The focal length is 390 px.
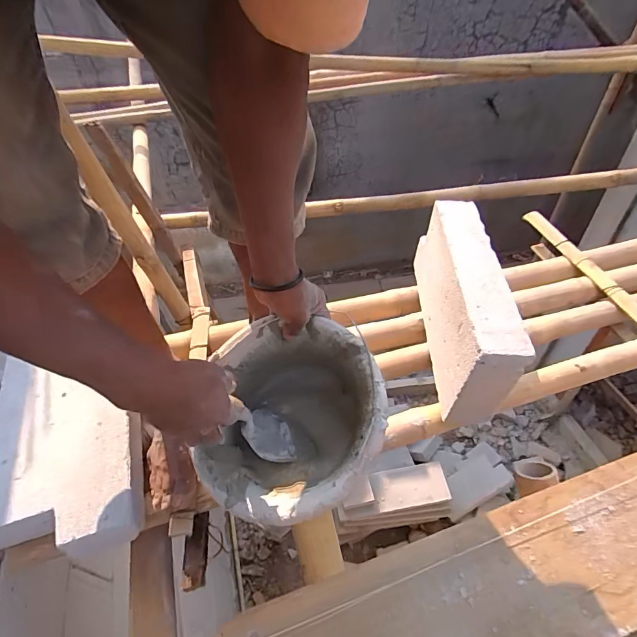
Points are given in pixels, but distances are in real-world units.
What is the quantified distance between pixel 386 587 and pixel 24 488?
523mm

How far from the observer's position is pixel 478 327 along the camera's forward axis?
1.828ft

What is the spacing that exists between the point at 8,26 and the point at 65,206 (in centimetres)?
15.6

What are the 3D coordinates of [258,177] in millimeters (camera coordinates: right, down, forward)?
(-64, -152, 424)

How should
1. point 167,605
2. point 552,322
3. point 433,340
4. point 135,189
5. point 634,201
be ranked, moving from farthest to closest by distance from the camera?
point 634,201
point 135,189
point 552,322
point 433,340
point 167,605

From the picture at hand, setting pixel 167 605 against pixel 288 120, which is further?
pixel 167 605

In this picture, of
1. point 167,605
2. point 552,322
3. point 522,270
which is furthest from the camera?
point 522,270

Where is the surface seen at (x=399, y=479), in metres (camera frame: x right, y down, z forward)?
(0.479, 0.956, 2.344)

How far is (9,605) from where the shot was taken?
659 mm

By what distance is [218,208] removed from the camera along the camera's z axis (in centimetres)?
56.4

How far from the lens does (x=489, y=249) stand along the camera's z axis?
0.691 meters

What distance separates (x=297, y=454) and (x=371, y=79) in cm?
214.7

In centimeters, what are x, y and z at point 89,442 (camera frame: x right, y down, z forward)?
(-35.3, 19.1, 60.7)

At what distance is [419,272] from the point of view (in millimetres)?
894

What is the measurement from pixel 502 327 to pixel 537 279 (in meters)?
0.542

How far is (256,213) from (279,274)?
0.073 m

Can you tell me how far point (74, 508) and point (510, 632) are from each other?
0.539 m

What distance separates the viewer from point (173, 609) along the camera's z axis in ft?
1.943

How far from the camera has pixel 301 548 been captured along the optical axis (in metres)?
0.487

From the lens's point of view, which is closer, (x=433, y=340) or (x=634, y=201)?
(x=433, y=340)

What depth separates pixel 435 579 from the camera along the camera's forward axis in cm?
32.5

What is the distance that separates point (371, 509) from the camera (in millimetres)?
2223

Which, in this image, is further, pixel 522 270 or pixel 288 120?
pixel 522 270
